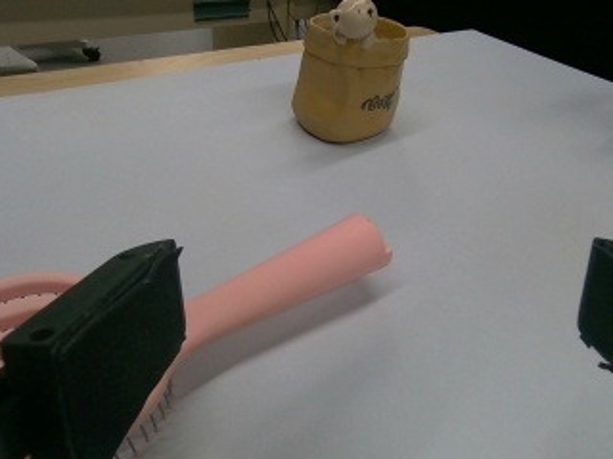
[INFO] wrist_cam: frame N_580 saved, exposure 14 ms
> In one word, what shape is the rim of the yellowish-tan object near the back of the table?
Round
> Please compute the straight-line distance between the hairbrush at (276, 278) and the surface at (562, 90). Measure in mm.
Approximately 470 millimeters.
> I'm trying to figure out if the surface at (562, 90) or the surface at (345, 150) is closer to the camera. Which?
The surface at (345, 150), it seems.
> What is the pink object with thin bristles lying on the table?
It is a hairbrush.
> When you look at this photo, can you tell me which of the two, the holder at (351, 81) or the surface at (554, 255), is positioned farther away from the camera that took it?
The holder at (351, 81), I'd say.
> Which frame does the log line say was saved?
Frame N_580
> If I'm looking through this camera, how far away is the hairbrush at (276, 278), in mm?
Maybe 175 millimeters.
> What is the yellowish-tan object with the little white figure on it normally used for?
It is normally used for holding small things, such as pens or a little plant.
